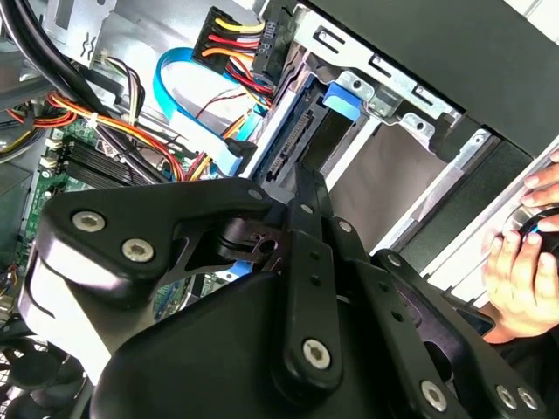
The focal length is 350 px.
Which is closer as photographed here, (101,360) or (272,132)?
(101,360)

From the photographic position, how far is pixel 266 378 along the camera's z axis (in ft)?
0.208

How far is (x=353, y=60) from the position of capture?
0.132 meters

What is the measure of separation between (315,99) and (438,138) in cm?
5.8

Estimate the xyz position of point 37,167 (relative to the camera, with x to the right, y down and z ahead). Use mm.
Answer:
(-230, -38, 327)

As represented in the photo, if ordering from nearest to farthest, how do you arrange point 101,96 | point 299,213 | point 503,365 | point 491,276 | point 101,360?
point 101,360 < point 503,365 < point 299,213 < point 101,96 < point 491,276

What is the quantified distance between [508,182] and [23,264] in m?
0.445

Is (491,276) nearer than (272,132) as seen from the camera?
No

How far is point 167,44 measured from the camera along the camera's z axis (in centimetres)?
27.9

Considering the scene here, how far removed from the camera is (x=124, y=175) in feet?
1.032

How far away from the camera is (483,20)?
0.122m

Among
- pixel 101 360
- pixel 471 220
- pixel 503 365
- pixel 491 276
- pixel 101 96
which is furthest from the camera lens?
pixel 491 276

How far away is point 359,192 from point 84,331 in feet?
0.787

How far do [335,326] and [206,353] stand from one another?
1.08 inches

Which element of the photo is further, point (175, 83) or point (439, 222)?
point (175, 83)

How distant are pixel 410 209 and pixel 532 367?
51.6cm

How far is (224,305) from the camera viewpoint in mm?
74

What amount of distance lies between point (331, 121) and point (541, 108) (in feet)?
0.276

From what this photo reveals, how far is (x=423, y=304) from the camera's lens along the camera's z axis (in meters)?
0.106

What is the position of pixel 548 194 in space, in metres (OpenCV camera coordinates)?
(0.262, -0.013, 0.333)

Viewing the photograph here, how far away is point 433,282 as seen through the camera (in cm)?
41.5

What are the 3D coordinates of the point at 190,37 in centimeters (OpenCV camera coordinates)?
(-7.1, -13.7, 27.6)

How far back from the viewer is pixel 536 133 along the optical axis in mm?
142
